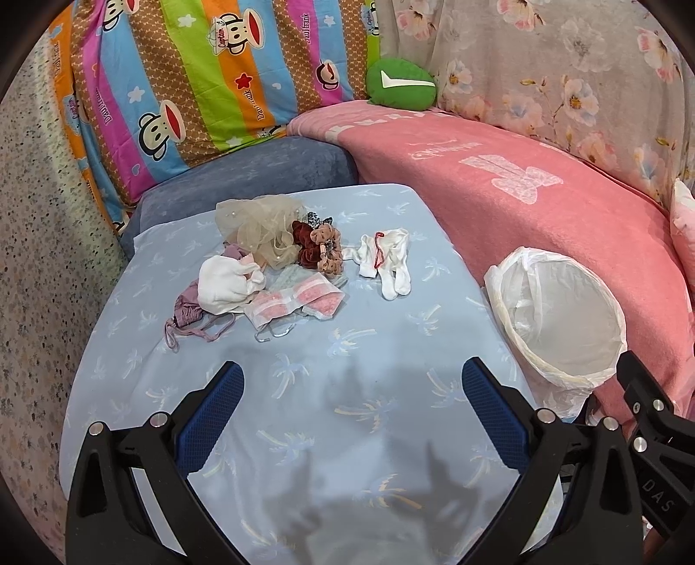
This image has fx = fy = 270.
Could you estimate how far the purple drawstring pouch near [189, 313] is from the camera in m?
0.309
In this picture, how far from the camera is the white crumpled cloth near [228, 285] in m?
0.310
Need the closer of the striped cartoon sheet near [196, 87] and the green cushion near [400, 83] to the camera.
striped cartoon sheet
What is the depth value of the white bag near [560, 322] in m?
0.394
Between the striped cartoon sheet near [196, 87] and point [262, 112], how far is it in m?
0.313
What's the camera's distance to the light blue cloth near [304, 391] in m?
0.254
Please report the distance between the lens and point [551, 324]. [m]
0.416
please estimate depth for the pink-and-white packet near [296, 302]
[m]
0.312
